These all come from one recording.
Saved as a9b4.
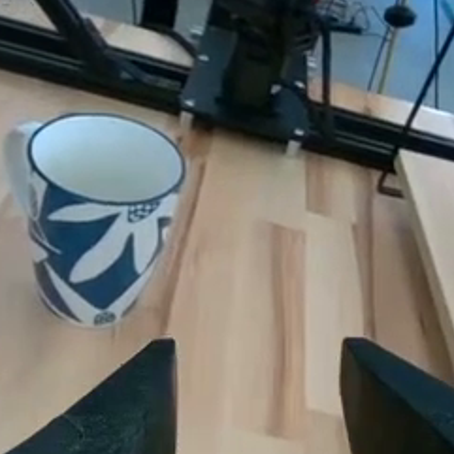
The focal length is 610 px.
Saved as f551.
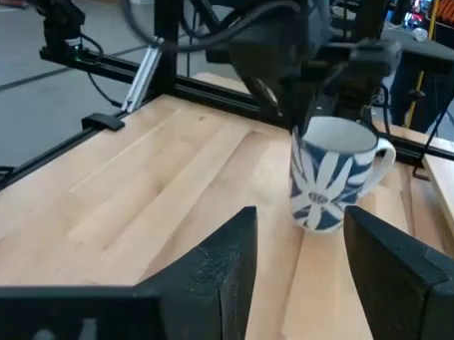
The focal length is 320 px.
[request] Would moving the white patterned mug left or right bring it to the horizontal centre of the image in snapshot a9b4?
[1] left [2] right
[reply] [2] right
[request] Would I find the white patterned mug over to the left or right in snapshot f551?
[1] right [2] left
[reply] [1] right
